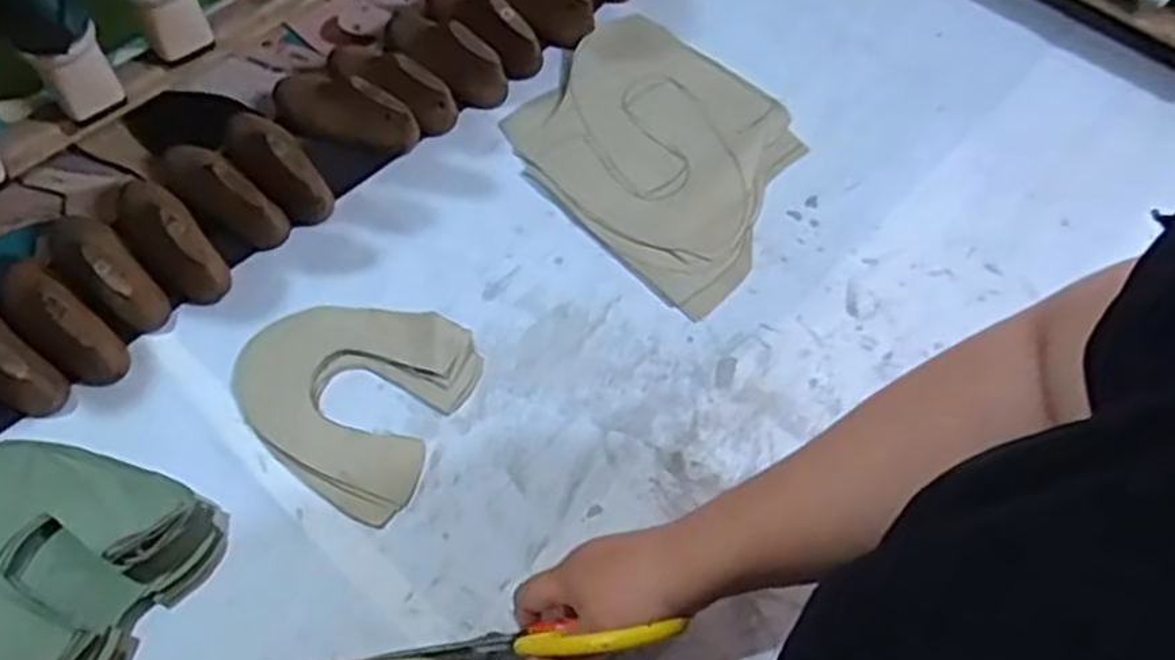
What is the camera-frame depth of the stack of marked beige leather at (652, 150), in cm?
78.4
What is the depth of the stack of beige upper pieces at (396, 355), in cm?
68.7
